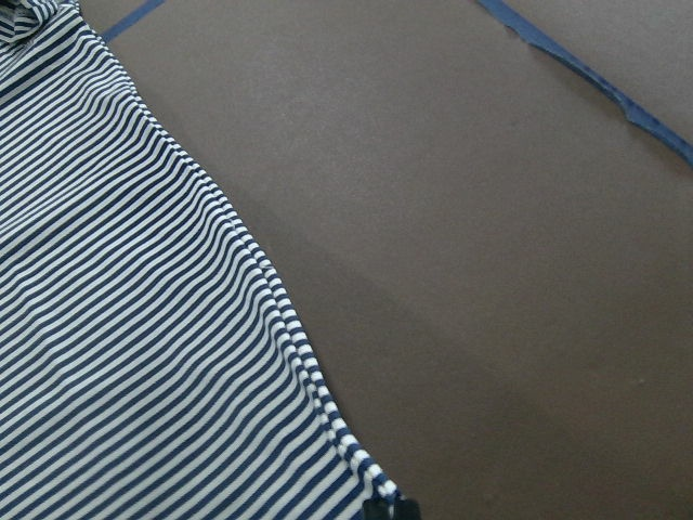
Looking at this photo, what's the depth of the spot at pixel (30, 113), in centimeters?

About 31.0 cm from the camera.

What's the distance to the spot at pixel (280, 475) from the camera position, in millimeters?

Looks like 205 mm.

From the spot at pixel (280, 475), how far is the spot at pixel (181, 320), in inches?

About 3.4 in, straight-line.

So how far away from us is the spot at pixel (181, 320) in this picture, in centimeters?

About 24.2 cm from the camera.

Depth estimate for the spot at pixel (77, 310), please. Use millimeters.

Looks like 254 mm.

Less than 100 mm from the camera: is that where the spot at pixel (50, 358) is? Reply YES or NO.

NO

